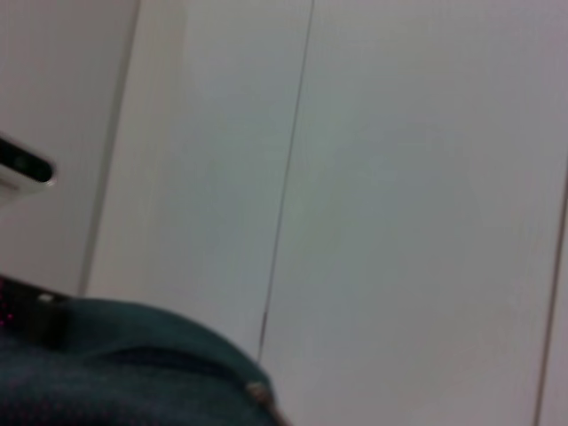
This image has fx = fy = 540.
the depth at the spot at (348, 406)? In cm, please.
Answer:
Roughly 61.0cm.
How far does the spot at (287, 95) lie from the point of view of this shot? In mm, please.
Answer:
Roughly 782mm.
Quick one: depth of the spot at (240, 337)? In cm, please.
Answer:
Roughly 79.7cm.
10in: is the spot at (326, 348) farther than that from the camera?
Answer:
Yes.
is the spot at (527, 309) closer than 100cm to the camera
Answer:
Yes.
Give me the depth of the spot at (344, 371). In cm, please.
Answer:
Roughly 62.2cm.
